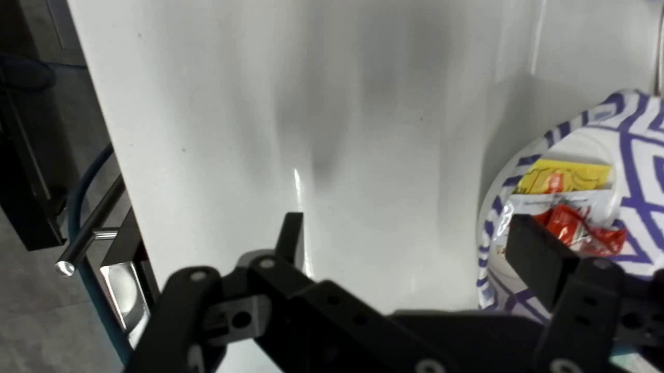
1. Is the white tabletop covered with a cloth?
No, it's bare.
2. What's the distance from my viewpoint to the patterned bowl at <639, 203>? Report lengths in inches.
It's 9.1 inches away.
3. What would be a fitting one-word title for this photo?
Packets
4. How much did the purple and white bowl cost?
Can't tell from the photo.
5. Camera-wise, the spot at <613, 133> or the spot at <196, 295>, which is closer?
the spot at <196, 295>
